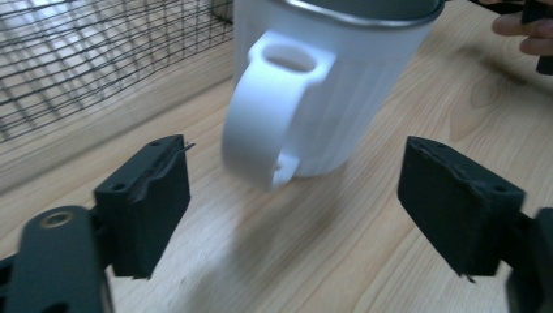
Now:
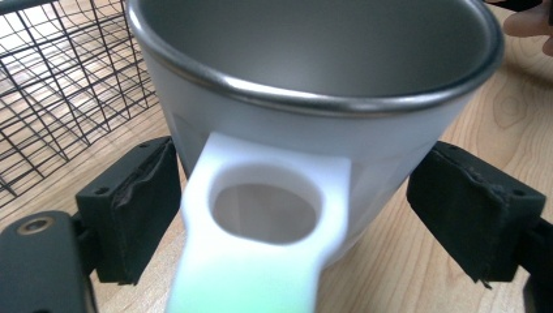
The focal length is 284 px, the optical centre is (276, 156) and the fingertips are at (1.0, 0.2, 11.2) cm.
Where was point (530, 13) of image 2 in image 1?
[513, 16]
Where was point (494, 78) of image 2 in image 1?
[477, 70]
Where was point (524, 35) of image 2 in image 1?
[507, 37]
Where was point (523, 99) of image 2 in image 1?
[498, 89]
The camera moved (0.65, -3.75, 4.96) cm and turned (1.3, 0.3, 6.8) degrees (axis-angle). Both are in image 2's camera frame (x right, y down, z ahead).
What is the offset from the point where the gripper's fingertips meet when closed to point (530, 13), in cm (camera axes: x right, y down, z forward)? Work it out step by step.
In image 1: (513, 16)
Lens distortion: small
With the camera's turn undone = (513, 16) rotated by (-1.3, -0.3, -6.8) degrees = (490, -2)
Disparity in x = 490 - 530 = -40 px
Pixels from centre = 490 - 276 = 214 px
Depth = (focal length * move right - pixels from centre * move ahead) / disparity = (284 * 0.65 - 214 * 4.96) / (-40) = (184.6 - 1061.44) / (-40) = -876.84 / (-40) = 21.9 cm
Right of the camera = (x - centre x) * depth / focal length = (530 - 276) * 21.9 / 284 = 19.6 cm
Down from the camera = (y - centre y) * depth / focal length = (13 - 156) * 21.9 / 284 = -11.0 cm
From the fingertips = (right, down, depth) - fingertips = (19.6, -11.0, 21.9) - (1.0, 0.2, 11.2) = (18.6, -11.2, 10.7) cm
If I closed now, would that point be between the fingertips? no
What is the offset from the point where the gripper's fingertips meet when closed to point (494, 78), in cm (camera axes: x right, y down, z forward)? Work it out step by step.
In image 1: (477, 70)
Lens distortion: small
With the camera's turn undone = (477, 70) rotated by (-1.3, -0.3, -6.8) degrees = (462, 54)
Disparity in x = 462 - 494 = -32 px
Pixels from centre = 462 - 276 = 186 px
Depth = (focal length * move right - pixels from centre * move ahead) / disparity = (284 * 0.65 - 186 * 4.96) / (-32) = (184.6 - 922.56) / (-32) = -737.96 / (-32) = 23.1 cm
Right of the camera ~ 18.0 cm
Down from the camera ~ -6.4 cm
From the fingertips = (right, down, depth) - fingertips = (18.0, -6.4, 23.1) - (1.0, 0.2, 11.2) = (17.0, -6.6, 11.9) cm
If I closed now, would that point be between the fingertips? no
